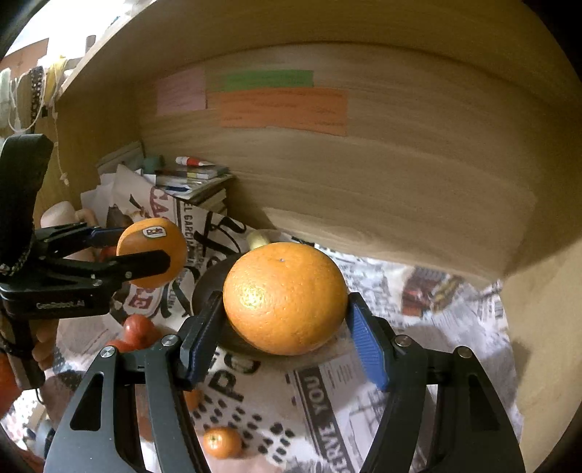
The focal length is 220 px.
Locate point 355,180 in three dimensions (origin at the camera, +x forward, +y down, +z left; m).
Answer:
(0.292, -0.084, -0.098)

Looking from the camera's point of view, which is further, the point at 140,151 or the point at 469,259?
the point at 140,151

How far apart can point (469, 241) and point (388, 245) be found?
0.133m

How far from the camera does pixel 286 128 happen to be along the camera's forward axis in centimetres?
29.3

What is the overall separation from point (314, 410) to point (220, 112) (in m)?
0.426

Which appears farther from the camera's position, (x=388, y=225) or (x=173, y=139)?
(x=173, y=139)

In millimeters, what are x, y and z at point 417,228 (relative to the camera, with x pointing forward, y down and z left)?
(284, -18, -192)

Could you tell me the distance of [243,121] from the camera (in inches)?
12.28

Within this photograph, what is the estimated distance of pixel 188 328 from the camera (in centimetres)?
8.5

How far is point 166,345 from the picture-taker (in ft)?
0.226

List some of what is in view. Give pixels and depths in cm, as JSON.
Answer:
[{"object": "newspaper", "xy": [327, 400], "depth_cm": 18.2}]

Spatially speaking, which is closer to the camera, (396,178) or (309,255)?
(309,255)

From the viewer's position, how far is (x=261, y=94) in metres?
0.276

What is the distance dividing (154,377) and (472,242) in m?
0.375

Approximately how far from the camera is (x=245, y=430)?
6.01 inches

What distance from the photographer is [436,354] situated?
0.215ft

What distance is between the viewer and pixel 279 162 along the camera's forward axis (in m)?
0.327

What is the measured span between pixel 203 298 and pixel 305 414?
18.6cm
